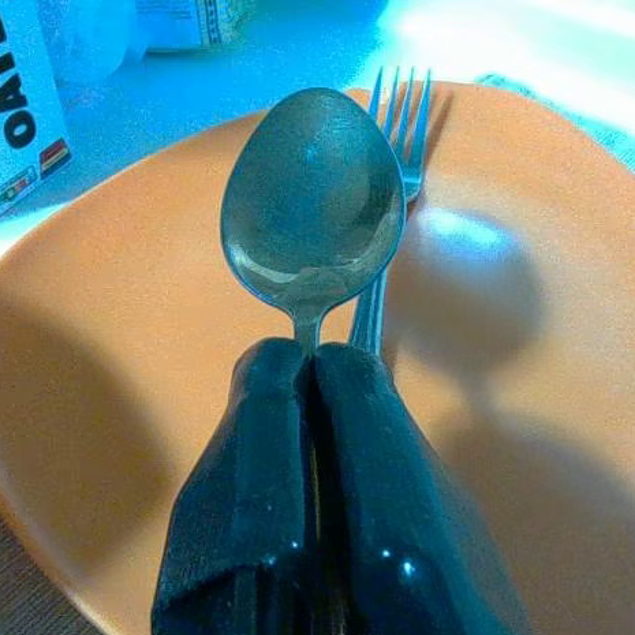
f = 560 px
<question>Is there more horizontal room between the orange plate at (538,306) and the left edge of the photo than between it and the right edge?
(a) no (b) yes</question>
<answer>b</answer>
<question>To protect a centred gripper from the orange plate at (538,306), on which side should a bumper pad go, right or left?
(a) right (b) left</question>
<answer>a</answer>
